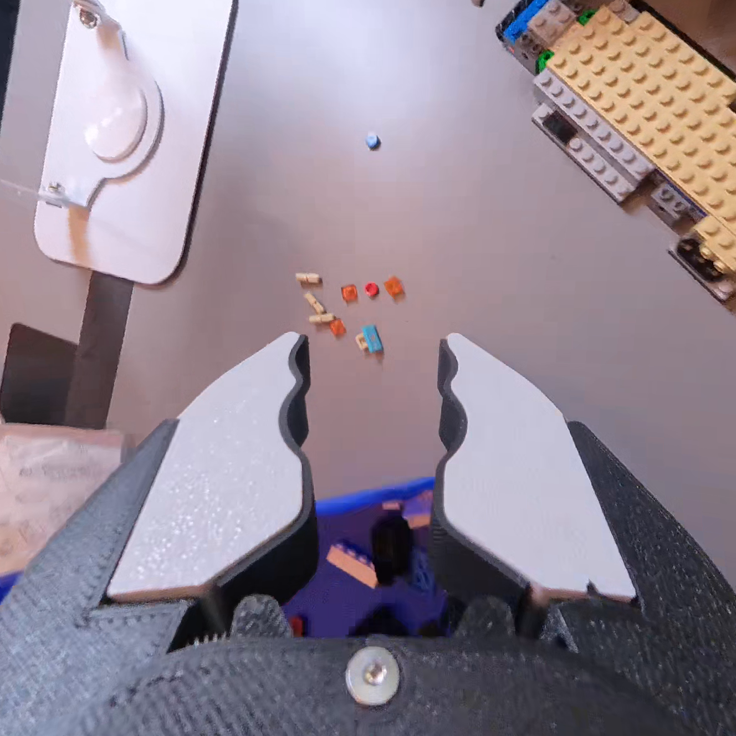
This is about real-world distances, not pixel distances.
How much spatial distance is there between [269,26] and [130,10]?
129mm

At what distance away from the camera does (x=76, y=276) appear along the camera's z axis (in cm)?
37.1

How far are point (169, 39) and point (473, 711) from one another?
42.1 cm

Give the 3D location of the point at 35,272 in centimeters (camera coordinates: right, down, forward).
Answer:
(-28.6, -8.2, 39.2)

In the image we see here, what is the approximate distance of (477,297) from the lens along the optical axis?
245 mm

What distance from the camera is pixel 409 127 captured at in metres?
0.261

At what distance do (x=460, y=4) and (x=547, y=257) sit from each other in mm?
152

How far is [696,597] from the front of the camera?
61 mm

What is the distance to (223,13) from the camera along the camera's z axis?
1.013ft

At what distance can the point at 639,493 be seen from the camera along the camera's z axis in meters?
0.076

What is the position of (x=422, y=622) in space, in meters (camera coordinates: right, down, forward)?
(0.032, 0.145, 0.254)

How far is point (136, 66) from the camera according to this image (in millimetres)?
335

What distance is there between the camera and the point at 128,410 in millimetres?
348

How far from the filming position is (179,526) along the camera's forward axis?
2.79 inches

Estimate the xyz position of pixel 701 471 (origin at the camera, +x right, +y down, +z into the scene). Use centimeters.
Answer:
(15.6, 4.8, 20.4)
